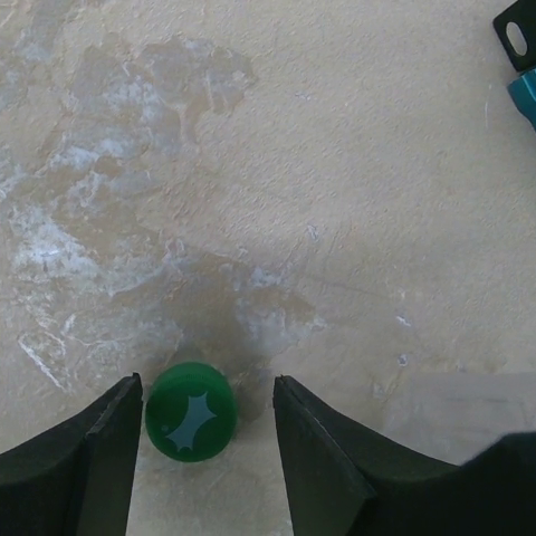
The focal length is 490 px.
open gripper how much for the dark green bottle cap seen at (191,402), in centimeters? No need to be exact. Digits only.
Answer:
3
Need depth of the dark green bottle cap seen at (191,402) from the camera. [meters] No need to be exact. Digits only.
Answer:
0.15
